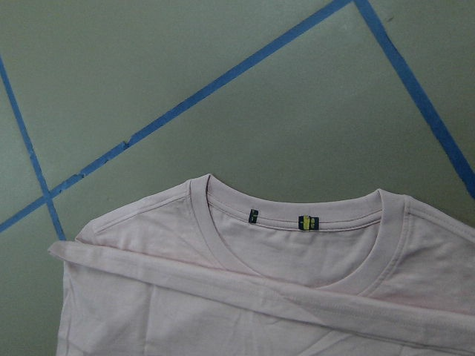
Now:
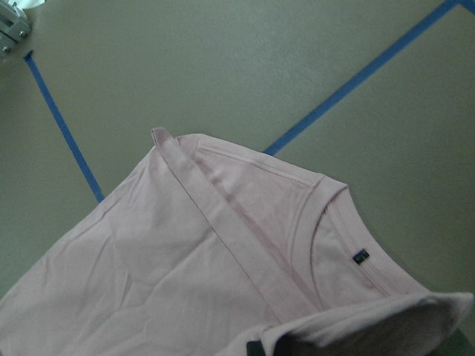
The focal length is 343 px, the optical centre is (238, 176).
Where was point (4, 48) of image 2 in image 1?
out of view
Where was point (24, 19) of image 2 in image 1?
out of view
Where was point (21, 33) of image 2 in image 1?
out of view
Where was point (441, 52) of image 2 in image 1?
[322, 52]
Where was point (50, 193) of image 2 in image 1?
out of view
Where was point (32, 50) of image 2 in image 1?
out of view
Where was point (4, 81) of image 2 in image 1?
out of view
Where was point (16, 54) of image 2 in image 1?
out of view
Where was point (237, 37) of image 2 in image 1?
out of view
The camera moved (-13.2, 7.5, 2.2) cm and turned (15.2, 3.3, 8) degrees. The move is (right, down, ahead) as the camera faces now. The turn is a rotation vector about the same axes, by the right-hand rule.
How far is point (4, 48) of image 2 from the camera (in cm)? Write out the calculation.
Same point in image 1: out of view, so can't triangulate
Estimated depth: about 47.9 cm
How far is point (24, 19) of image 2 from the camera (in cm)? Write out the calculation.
Same point in image 1: out of view, so can't triangulate
Estimated depth: about 47.4 cm
